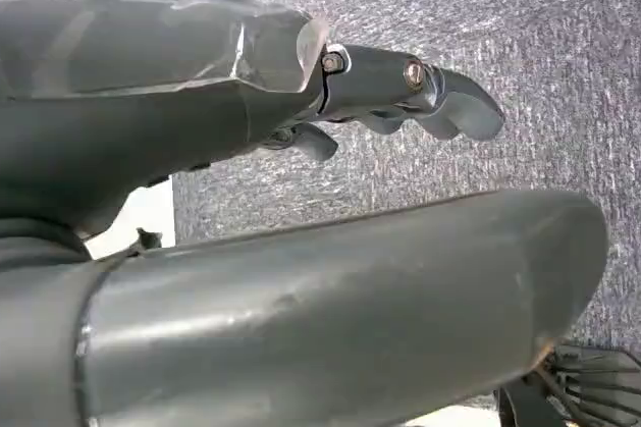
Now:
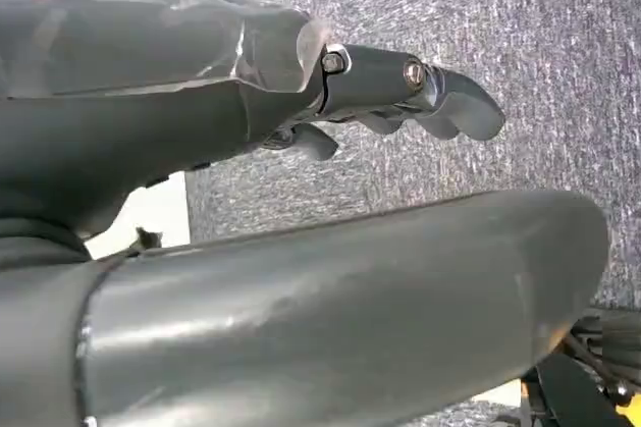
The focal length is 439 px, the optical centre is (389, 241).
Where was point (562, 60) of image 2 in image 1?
[542, 105]
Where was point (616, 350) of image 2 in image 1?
[593, 388]
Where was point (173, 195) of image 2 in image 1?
[161, 218]
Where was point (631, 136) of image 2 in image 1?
[607, 180]
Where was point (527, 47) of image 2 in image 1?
[509, 91]
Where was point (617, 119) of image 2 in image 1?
[594, 164]
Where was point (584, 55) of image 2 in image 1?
[563, 102]
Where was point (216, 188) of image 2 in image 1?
[204, 213]
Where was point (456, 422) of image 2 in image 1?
out of view
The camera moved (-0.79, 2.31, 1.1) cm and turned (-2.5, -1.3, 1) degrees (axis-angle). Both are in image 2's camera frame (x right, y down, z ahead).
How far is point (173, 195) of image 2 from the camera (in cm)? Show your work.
In image 1: (161, 218)
Lens distortion: small
With the camera's turn undone = (161, 218) rotated by (2.5, 1.3, -1) degrees = (172, 203)
Disparity in y = 203 − 195 = 8 px, too small to triangulate
Depth ≈ 114.2 cm
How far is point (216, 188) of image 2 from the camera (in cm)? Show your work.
In image 1: (204, 213)
Lens distortion: small
With the camera's turn undone = (204, 213) rotated by (2.5, 1.3, -1) degrees = (214, 197)
Disparity in y = 197 − 188 = 9 px, too small to triangulate
Depth ≈ 106.6 cm
